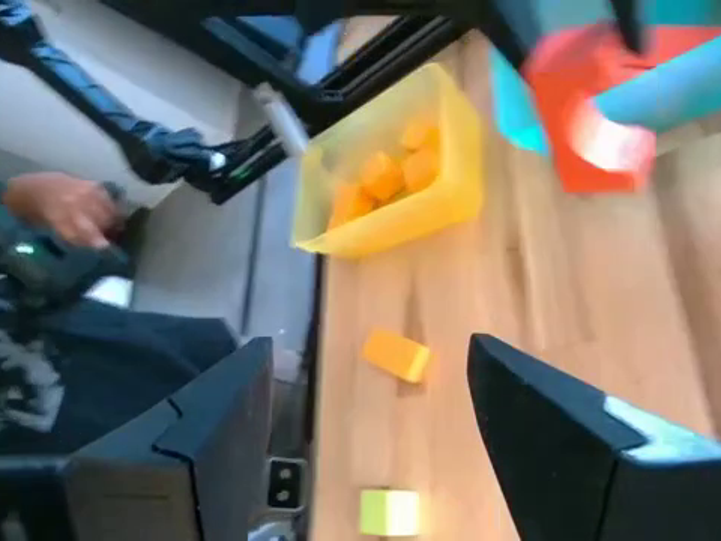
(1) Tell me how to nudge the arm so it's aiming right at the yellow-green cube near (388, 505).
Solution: 3 centimeters right / 23 centimeters down
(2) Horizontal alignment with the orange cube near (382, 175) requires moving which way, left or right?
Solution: Right
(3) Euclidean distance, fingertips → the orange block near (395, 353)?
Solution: 31 centimeters
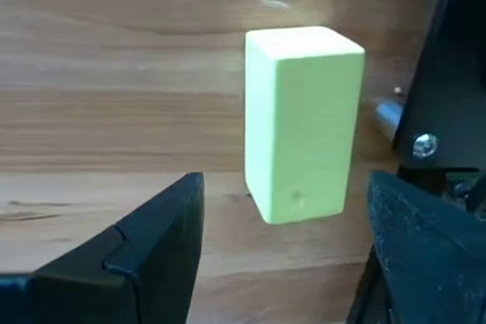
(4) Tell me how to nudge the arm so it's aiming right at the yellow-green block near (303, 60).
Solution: 0 centimeters right / 3 centimeters up
